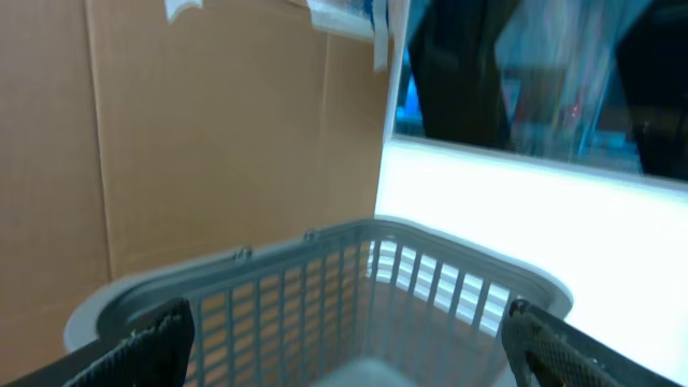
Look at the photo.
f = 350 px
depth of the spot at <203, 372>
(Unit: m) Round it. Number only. 0.38
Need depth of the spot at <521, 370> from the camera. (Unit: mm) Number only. 86
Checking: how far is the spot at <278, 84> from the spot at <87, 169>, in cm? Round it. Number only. 30
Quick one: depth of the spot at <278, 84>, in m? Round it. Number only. 0.58
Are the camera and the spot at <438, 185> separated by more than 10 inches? Yes.
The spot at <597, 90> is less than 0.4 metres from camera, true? No.
